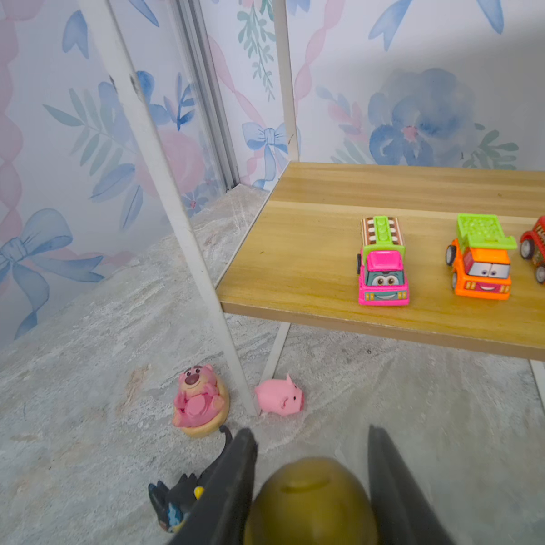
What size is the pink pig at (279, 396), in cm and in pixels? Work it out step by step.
Actual span ≈ 4.3 cm
Edges: (259, 402), (301, 391)
Apparent span = √((301 − 259)² + (402 − 391)²) = 43 px
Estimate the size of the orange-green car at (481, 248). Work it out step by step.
Actual span ≈ 5.2 cm
Edges: (475, 297), (486, 215)
Apparent span = √((486 − 475)² + (297 − 215)²) = 83 px
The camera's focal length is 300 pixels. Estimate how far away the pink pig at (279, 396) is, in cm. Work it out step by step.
Depth = focal length × actual span ÷ apparent span = 300 × 4.3 ÷ 43 = 30.0 cm
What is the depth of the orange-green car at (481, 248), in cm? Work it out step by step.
Depth = focal length × actual span ÷ apparent span = 300 × 5.2 ÷ 83 = 18.8 cm
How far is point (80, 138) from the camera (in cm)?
45.5
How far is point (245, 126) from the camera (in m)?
0.612
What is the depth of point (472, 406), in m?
0.302
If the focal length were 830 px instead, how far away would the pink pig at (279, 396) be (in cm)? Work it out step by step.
Depth = focal length × actual span ÷ apparent span = 830 × 4.3 ÷ 43 = 83.0 cm
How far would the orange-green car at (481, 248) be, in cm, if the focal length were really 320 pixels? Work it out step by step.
Depth = focal length × actual span ÷ apparent span = 320 × 5.2 ÷ 83 = 20.0 cm
